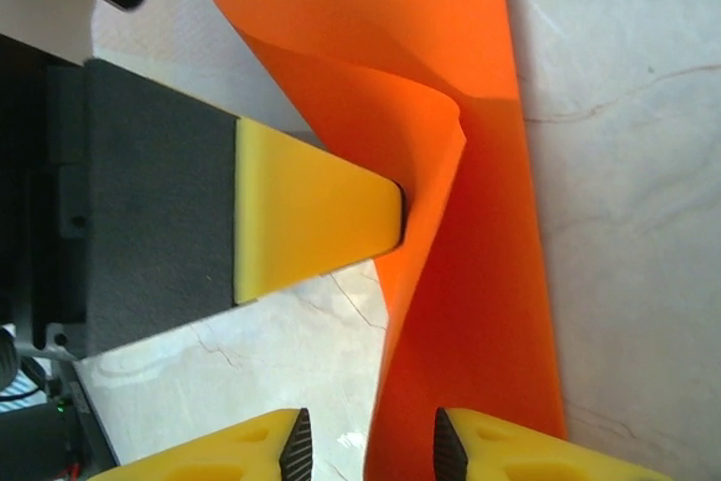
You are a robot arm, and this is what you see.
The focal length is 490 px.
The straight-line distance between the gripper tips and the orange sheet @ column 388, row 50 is 9 cm.
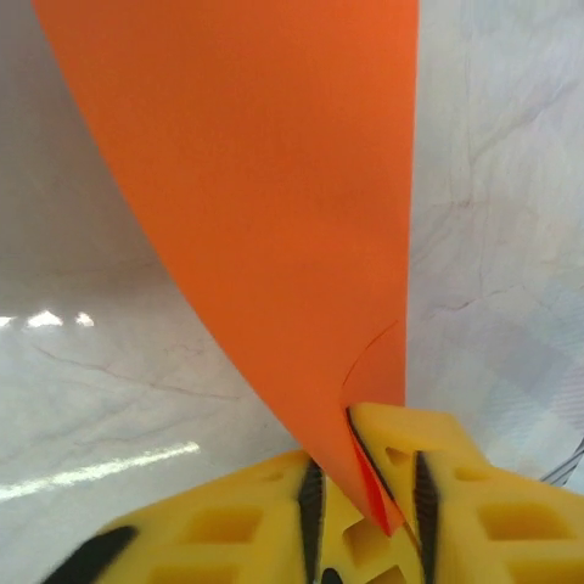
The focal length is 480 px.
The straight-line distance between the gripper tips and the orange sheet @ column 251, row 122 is 7 cm.
